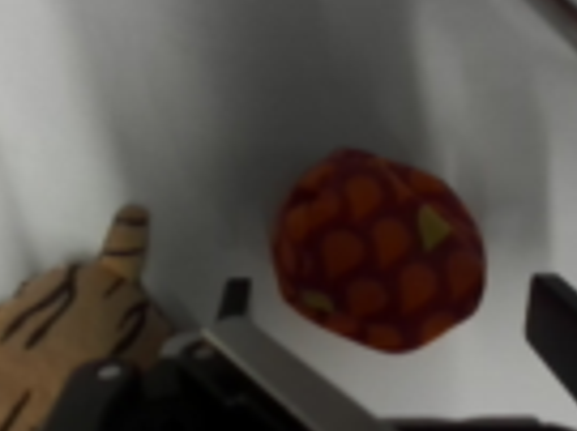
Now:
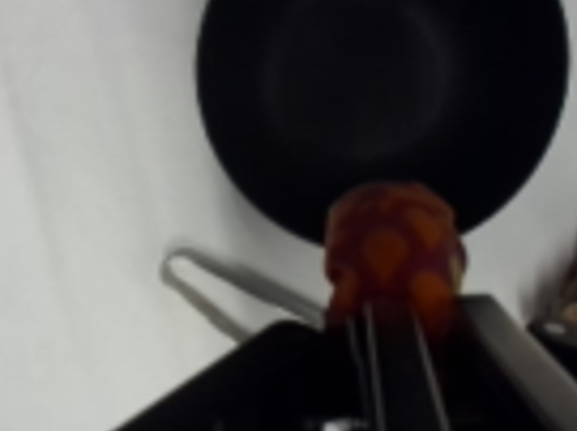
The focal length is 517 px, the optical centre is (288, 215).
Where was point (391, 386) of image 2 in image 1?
on the gripper
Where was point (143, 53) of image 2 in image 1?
out of view
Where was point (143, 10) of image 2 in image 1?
out of view
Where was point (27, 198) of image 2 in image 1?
out of view
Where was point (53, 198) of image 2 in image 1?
out of view
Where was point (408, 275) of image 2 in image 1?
moved
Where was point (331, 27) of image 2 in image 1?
out of view
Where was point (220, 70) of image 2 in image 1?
out of view
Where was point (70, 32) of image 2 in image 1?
out of view
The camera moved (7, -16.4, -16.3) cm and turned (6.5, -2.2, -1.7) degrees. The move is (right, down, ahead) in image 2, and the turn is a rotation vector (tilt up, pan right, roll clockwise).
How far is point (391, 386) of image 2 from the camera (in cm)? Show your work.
In image 1: it moves with the camera, so can't triangulate
Depth ≈ 8.6 cm
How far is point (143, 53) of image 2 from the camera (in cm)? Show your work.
In image 1: out of view, so can't triangulate
Depth ≈ 30.2 cm
